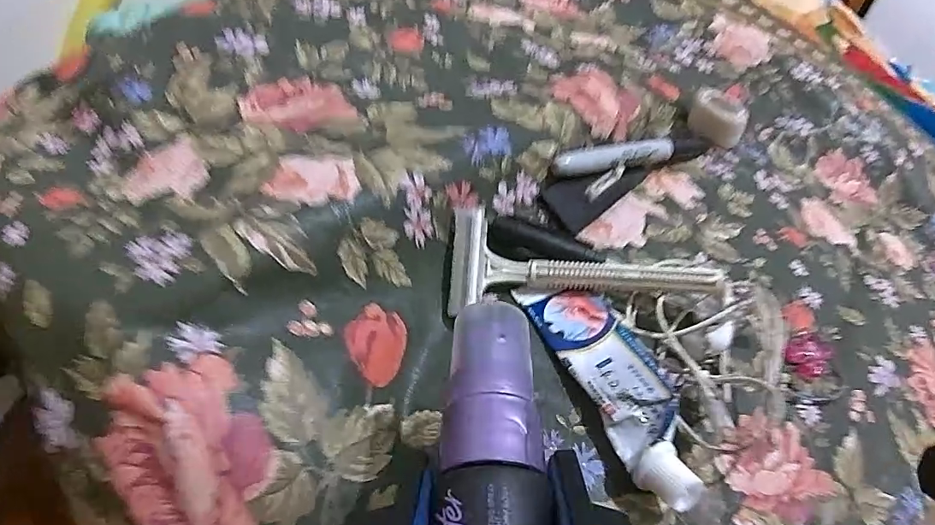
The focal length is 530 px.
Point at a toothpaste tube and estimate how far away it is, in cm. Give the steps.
Position in the image: (600, 350)
Edges: (596, 404), (657, 364)
Apparent span = sqrt((657 - 596)^2 + (404 - 364)^2) = 73 px
Physical span: about 2.6 cm
Distance from the camera = focal length * physical span / apparent span = 530 * 2.6 / 73 = 18.9 cm
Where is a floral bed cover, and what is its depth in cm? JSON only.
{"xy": [195, 227], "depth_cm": 15.2}
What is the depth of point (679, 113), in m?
0.30
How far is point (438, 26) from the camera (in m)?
0.28
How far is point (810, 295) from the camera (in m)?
0.25
